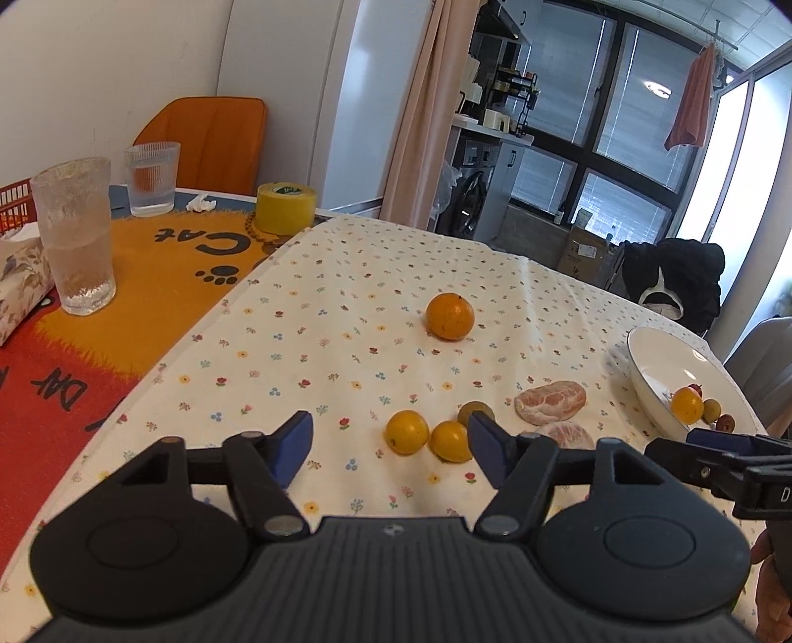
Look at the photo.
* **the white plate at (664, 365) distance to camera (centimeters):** 34.9
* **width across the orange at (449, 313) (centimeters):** 4.2
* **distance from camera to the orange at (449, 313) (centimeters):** 30.6
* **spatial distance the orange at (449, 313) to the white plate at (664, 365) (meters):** 0.283
